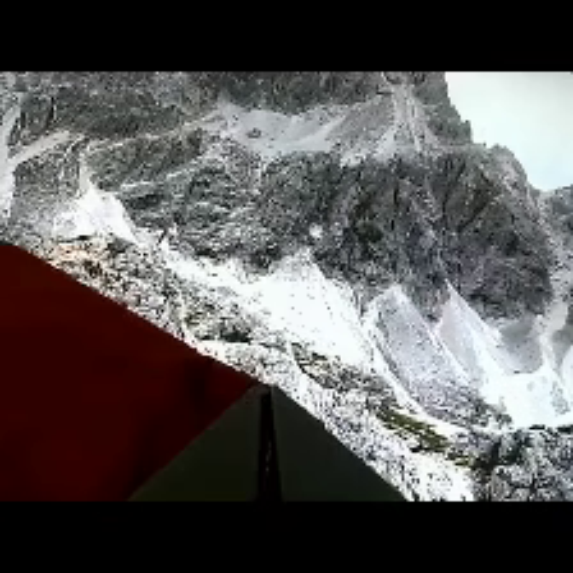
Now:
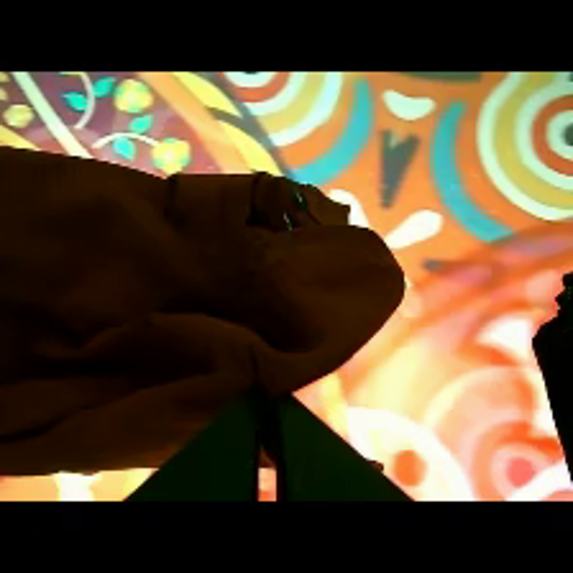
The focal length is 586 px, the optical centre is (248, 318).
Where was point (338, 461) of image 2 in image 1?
on the gripper
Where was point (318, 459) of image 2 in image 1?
on the gripper
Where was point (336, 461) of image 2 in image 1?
on the gripper
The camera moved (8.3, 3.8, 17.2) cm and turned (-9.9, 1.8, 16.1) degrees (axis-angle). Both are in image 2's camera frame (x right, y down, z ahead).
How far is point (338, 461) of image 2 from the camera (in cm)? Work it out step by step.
In image 1: it moves with the camera, so can't triangulate
Estimated depth ≈ 14.3 cm
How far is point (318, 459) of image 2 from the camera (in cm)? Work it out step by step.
In image 1: it moves with the camera, so can't triangulate
Estimated depth ≈ 14.3 cm
